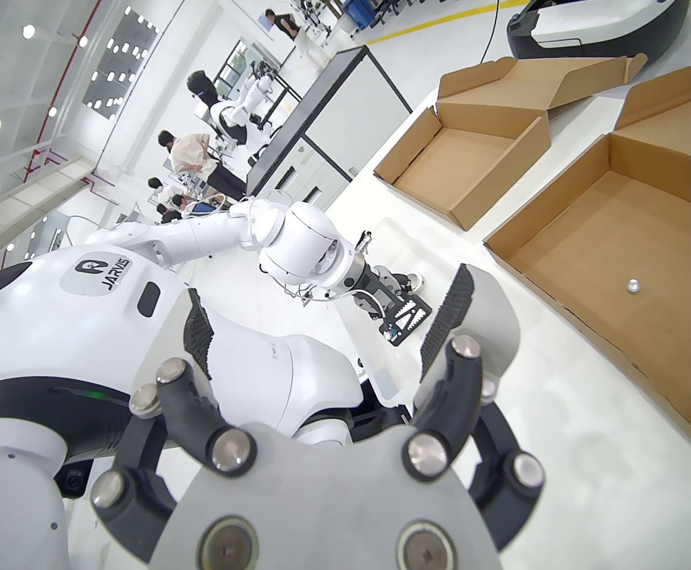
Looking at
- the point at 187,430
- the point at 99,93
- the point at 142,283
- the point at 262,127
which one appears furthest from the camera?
the point at 99,93

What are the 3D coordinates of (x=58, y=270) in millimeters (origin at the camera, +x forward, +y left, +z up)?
(299, 329, 8)

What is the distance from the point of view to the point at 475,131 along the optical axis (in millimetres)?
572

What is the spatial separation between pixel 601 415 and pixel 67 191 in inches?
293.08

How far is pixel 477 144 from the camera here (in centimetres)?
55.5

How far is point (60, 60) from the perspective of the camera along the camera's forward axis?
3.832 metres

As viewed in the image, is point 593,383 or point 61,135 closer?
point 593,383

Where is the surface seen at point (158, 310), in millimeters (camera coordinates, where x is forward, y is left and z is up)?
(361, 241, -46)

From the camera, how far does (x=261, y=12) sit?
4.111 m

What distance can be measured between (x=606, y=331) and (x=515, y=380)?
0.121 metres

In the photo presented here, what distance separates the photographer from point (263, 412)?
432 mm

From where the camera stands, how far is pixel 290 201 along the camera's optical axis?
1.067 m

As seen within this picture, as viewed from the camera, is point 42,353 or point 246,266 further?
point 246,266

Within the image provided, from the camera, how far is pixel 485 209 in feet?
1.509

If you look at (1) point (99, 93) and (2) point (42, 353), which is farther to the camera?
(1) point (99, 93)

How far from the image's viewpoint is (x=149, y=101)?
472.4cm

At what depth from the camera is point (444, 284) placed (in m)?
0.469

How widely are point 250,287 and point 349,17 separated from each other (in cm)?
422.9

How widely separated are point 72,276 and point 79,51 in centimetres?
669.6

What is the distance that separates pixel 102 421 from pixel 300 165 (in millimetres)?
927

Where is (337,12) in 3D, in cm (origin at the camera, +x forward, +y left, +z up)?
(361.8, -9.1, 394.6)

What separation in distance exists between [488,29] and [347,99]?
2.033 meters

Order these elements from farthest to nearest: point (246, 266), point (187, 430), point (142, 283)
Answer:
1. point (246, 266)
2. point (142, 283)
3. point (187, 430)
